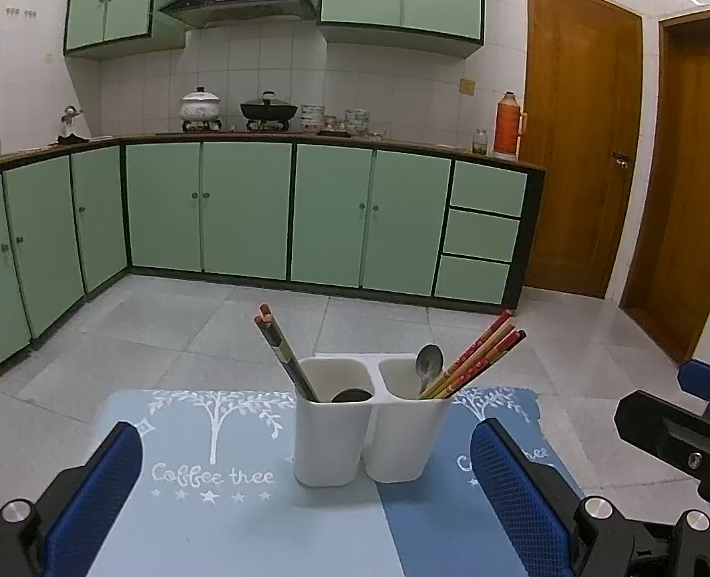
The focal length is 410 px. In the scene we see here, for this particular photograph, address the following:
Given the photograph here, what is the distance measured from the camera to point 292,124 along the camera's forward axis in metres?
2.066

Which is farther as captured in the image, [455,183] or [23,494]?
[455,183]

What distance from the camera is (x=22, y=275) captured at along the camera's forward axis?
46.74 inches

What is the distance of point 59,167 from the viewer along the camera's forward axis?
4.435 feet

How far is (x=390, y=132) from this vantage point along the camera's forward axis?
2267 millimetres

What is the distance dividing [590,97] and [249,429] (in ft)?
8.826

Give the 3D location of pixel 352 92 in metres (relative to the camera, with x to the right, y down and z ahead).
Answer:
(0.013, -1.137, 2.190)

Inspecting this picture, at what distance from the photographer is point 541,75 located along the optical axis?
2.066 metres

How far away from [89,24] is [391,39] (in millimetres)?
1725

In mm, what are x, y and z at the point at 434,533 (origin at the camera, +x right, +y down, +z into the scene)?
(85, 239, 348)

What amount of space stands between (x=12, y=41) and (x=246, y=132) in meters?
1.460

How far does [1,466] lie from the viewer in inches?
29.80

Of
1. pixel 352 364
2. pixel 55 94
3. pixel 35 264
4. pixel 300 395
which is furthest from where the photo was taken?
pixel 55 94

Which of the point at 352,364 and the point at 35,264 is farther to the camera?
the point at 35,264

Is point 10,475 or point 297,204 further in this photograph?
point 297,204

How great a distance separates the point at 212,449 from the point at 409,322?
5.102 feet

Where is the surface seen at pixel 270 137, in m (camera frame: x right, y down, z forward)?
(-0.383, -0.713, 1.800)

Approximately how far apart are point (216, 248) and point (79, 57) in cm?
162.8

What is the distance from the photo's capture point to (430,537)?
1.127 ft

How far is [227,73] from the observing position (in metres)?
2.160

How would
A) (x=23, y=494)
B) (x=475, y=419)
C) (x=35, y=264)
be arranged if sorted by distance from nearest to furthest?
(x=475, y=419) → (x=23, y=494) → (x=35, y=264)

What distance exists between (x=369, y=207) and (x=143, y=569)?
178.0 centimetres

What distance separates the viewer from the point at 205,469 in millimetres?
386
